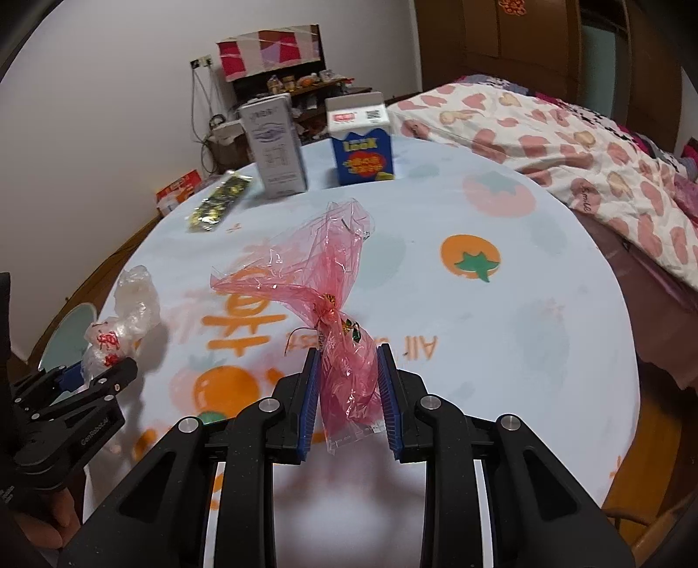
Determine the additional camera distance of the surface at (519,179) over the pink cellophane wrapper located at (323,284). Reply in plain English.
The surface at (519,179) is farther from the camera than the pink cellophane wrapper located at (323,284) by 0.153 meters.
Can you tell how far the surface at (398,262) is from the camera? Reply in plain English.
The photo places the surface at (398,262) at a depth of 0.224 meters.
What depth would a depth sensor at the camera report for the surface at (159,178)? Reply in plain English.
The surface at (159,178) sits 1.500 meters from the camera.
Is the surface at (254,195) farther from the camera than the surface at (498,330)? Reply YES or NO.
YES
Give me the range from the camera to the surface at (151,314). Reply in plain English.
The camera's distance to the surface at (151,314) comes out to 0.173 meters.
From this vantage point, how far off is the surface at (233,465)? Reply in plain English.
The range from the camera to the surface at (233,465) is 0.050 meters.
